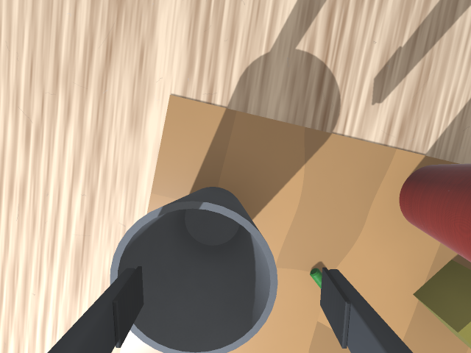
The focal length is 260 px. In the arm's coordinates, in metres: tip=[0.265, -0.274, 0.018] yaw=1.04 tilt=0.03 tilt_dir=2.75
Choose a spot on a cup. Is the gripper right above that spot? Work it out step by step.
Cup: pixel (199, 273)
Spot straight below the gripper: (233, 215)
Gap right in the picture ≈ -0.021 m
Gap up in the picture ≈ -0.027 m
Picture right, in the arm's axes = (cos(yaw), sin(yaw)) = (cos(1.04), sin(1.04)) = (0.506, 0.862)
Picture up, in the arm's axes = (-sin(yaw), cos(yaw)) = (-0.862, 0.506)
Move = gap right × picture right + gap up × picture up = -0.021 × (0.506, 0.862) + (-0.027) × (-0.862, 0.506) = (0.013, -0.032) m
Goal = tip + move = (0.265, -0.274) + (0.013, -0.032) = (0.278, -0.306) m
Distance to move = √(0.013² + (-0.032)²) = 0.035 m
Lined up (within 0.02 m)? 0.035 ≥ 0.02, so no
